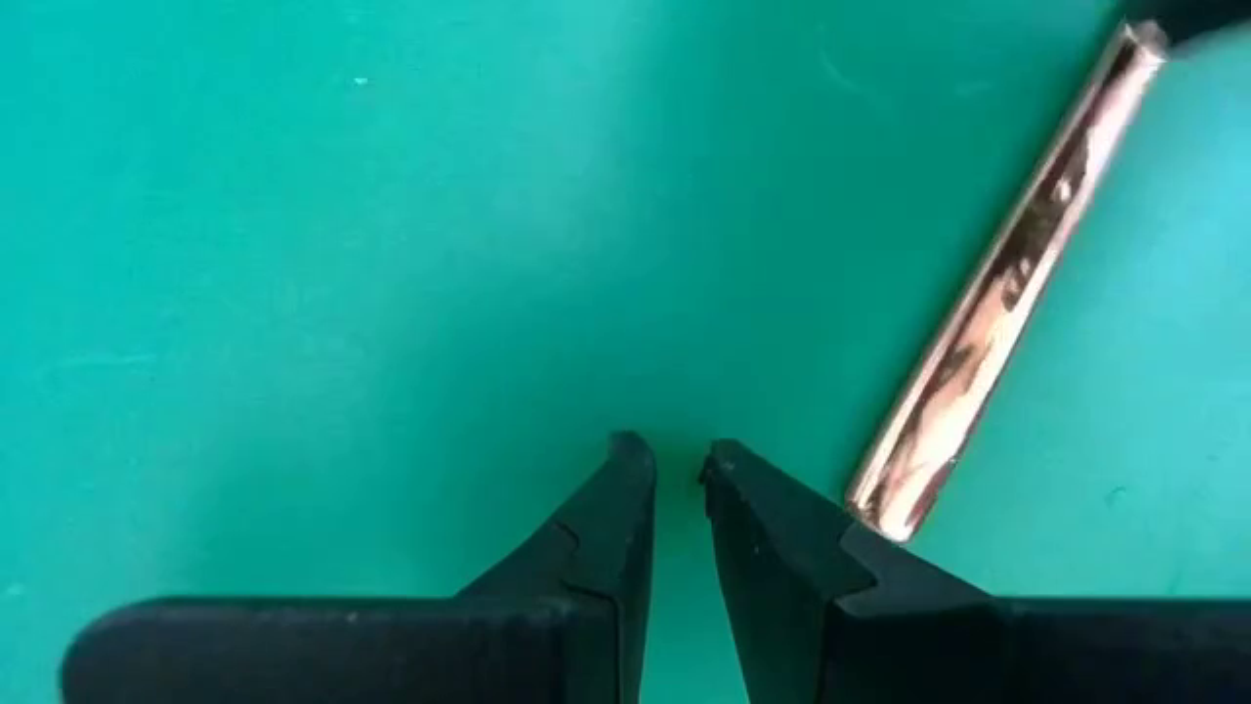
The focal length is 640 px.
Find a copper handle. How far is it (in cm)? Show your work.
Location: (988, 294)
Edge pixels: (983, 257), (1043, 290)
Size in the image = sqrt((1043 - 983)**2 + (290 - 257)**2) = 68 px
Physical size ~ 1.2 cm
Depth = focal length * physical size / size in the image = 640 * 1.2 / 68 = 11.3 cm
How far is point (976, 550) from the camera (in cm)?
11.7
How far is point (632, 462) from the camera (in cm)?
9.3
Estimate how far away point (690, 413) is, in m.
0.108
